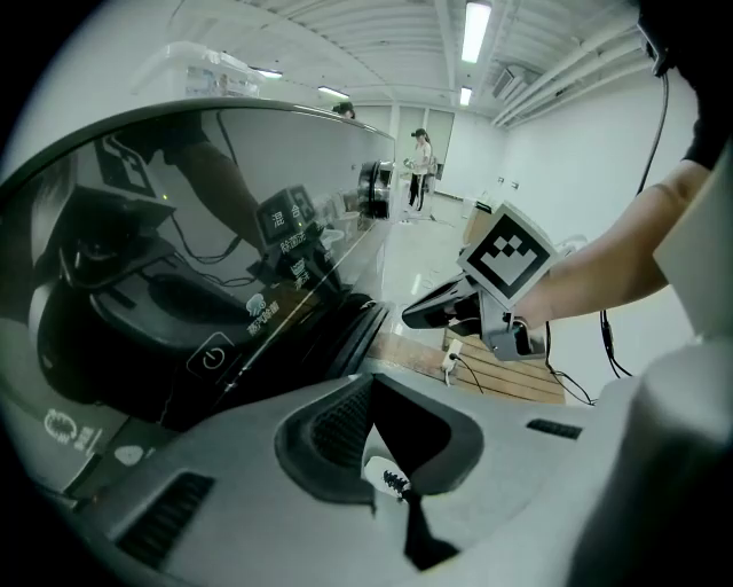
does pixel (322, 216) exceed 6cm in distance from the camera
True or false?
true
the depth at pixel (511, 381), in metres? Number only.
0.805
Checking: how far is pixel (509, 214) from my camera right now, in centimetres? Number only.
10.5
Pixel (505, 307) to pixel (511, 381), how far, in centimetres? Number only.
115.9
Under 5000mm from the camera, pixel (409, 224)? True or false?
true
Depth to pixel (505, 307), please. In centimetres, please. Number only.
12.1
